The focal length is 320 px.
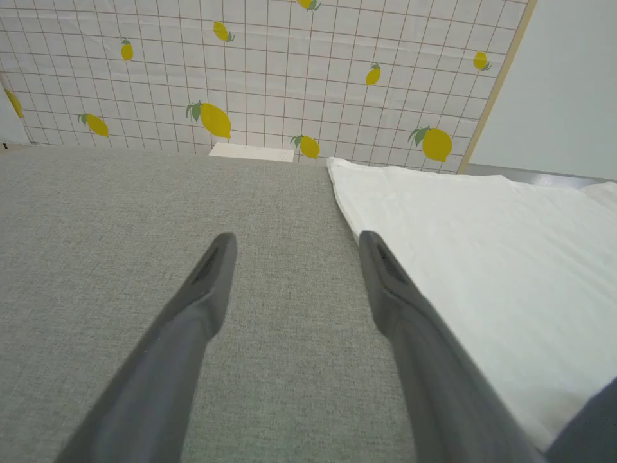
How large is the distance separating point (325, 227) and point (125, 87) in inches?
31.30

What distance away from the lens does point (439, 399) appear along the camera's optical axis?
65 mm

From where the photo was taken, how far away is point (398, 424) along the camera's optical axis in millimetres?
155

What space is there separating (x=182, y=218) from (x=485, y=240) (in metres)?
0.257

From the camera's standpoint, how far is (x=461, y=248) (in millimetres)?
264

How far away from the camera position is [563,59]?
2.889ft

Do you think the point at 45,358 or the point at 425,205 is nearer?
the point at 45,358

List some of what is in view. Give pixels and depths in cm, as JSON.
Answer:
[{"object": "lemon-patterned wall", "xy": [261, 70], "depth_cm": 74.5}]

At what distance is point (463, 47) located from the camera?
71.3 cm

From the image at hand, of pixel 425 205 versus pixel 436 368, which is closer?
pixel 436 368

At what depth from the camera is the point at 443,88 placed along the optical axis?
30.37 inches

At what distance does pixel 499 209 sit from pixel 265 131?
0.656 m

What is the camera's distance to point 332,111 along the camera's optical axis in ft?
2.656

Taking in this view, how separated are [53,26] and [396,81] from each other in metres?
0.837

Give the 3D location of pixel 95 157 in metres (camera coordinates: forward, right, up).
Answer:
(0.335, -0.242, 0.084)

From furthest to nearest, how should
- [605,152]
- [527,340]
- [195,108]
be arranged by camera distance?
1. [605,152]
2. [195,108]
3. [527,340]

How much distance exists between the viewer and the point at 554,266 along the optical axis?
26.0 centimetres

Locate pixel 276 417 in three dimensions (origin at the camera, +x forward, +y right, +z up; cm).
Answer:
(14.9, -1.5, -8.7)
